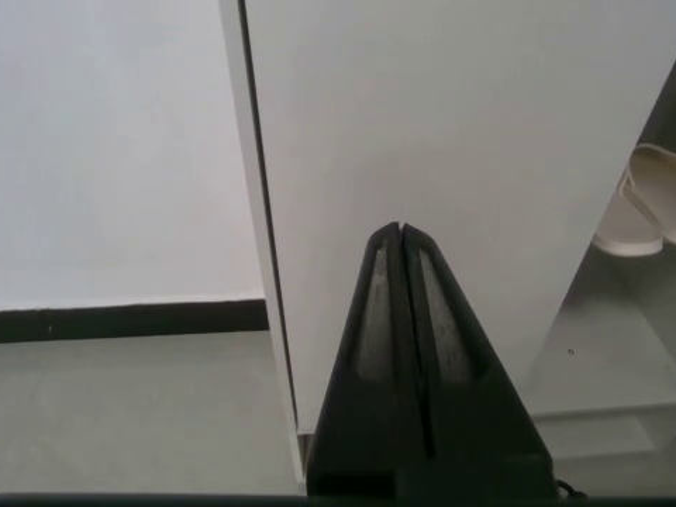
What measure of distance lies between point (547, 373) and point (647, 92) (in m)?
0.393

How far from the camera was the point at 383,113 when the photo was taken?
0.252 meters

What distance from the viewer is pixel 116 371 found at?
2.366ft

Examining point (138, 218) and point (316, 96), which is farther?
point (138, 218)

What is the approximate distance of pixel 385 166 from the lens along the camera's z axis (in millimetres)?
274

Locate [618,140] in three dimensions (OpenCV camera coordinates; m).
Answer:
(0.175, -0.071, 0.277)

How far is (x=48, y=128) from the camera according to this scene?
54.7cm

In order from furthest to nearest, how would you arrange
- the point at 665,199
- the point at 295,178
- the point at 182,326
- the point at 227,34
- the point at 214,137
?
the point at 182,326, the point at 214,137, the point at 665,199, the point at 295,178, the point at 227,34

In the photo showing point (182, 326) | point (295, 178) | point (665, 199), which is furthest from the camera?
point (182, 326)

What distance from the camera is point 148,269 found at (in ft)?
2.256

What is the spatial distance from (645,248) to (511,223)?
0.170m

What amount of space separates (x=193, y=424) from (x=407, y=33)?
60.8 cm

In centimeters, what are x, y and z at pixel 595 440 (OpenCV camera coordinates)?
(36.2, 26.3, 62.1)

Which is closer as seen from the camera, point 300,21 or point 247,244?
point 300,21

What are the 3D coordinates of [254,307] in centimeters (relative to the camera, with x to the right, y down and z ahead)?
(-13.3, 8.6, 73.8)

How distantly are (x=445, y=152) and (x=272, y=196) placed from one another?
0.107 meters

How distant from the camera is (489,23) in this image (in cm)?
22.6

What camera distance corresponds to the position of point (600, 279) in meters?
0.661

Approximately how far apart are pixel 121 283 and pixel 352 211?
1.747ft

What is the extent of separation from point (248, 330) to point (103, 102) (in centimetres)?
39.7

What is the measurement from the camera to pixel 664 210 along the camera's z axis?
43.1 cm

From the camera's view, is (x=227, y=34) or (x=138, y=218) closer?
(x=227, y=34)

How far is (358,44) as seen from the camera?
0.744 feet
